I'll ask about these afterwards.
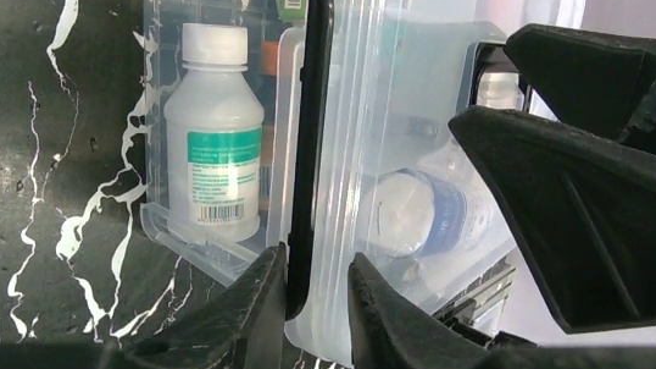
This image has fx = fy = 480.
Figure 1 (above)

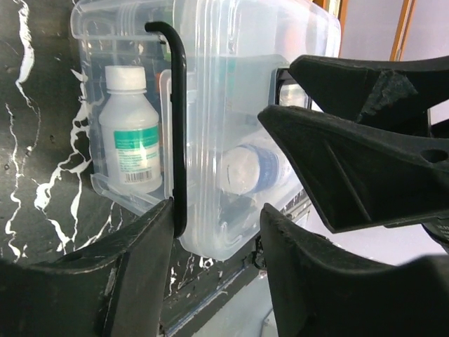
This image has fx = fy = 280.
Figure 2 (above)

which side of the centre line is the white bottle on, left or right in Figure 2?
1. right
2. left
2
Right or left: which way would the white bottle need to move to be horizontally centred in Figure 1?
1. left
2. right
2
